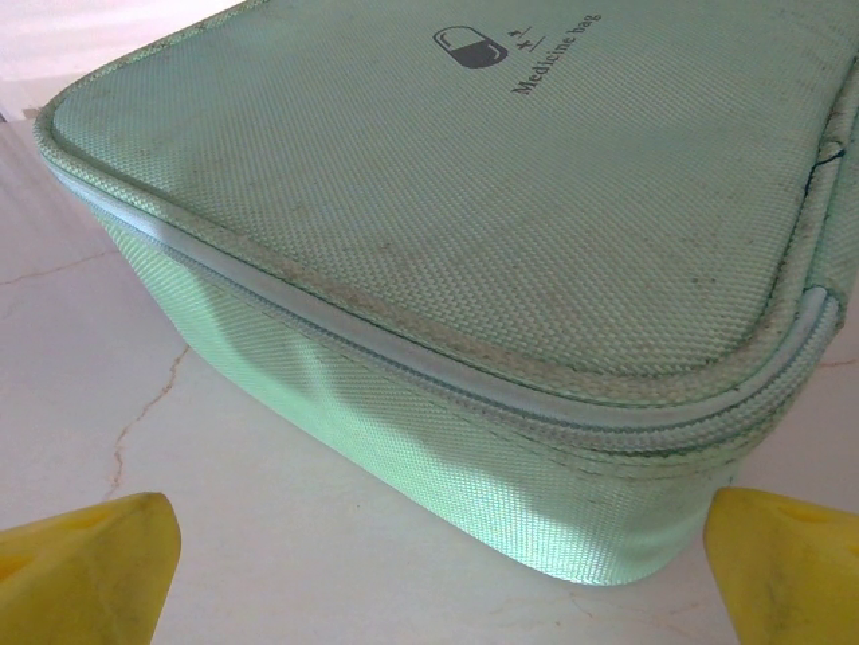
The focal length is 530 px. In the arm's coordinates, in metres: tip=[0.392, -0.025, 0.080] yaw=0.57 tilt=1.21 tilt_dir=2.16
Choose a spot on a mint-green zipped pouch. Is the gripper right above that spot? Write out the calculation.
Mint-green zipped pouch: pixel (537, 203)
Where the gripper would land: (458, 621)
Error right in the picture ≈ 0.024 m
Error up in the picture ≈ 0.060 m
Picture right, in the arm's axes = (cos(yaw), sin(yaw)) = (cos(0.57), sin(0.57)) = (0.842, 0.540)
Picture up, in the arm's axes = (-sin(yaw), cos(yaw)) = (-0.540, 0.842)
Move = error right · picture right + error up · picture up = 0.024 · (0.842, 0.540) + 0.060 · (-0.540, 0.842) = (-0.012, 0.063) m
New position = tip + move = (0.392, -0.025) + (-0.012, 0.063) = (0.380, 0.038) m
Length of the move = √((-0.012)² + 0.063²) = 0.064 m
Lined up (within 0.02 m)? 0.064 ≥ 0.02, so no
